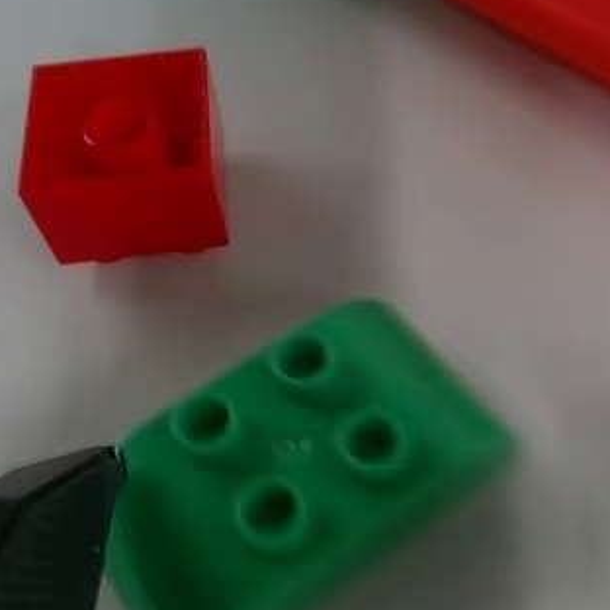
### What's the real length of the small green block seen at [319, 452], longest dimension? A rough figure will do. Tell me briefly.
Maybe 6 centimetres.

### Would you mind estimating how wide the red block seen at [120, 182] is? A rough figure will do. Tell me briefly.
Best guess: 3 centimetres.

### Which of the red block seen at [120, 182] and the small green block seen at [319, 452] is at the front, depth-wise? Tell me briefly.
Looks like the small green block.

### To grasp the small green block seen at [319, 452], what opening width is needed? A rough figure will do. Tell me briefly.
Roughly 3 centimetres.

